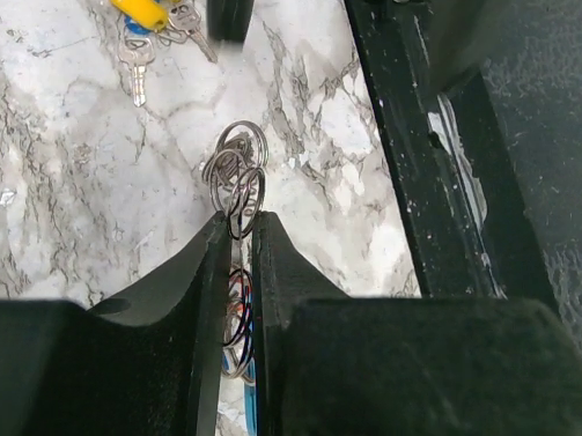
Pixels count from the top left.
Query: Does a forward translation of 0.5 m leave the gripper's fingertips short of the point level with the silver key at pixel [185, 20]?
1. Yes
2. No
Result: 2
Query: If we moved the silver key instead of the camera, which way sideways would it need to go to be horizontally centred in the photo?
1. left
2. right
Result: 2
